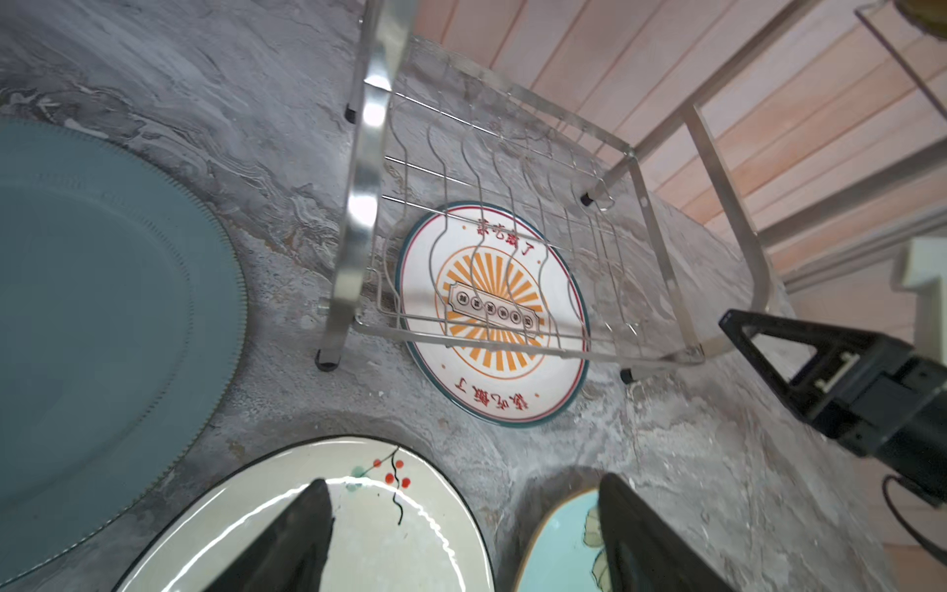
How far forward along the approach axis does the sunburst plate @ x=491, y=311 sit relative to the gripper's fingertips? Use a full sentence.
The forward distance from the fingertips along the tool axis to the sunburst plate @ x=491, y=311 is 8.3 in.
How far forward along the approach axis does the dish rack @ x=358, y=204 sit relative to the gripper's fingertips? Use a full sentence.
The forward distance from the fingertips along the tool axis to the dish rack @ x=358, y=204 is 2.7 in.
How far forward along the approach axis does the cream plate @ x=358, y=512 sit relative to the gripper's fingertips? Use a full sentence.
The forward distance from the fingertips along the tool axis to the cream plate @ x=358, y=512 is 2.4 in.
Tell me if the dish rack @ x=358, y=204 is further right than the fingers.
No
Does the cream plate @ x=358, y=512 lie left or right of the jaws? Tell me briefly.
The cream plate @ x=358, y=512 lies to the gripper's left.
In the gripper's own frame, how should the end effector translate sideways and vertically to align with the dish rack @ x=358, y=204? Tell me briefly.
It's 1.6 in left and 2.4 in up.
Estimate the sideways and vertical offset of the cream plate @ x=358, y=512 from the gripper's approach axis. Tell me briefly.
Go 2.5 in left and 4.1 in down.
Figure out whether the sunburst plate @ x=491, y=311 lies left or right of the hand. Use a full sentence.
With the gripper as reference, the sunburst plate @ x=491, y=311 sits to the right.
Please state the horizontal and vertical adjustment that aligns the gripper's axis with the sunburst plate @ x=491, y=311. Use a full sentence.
It's 1.0 in right and 2.3 in down in the gripper's frame.
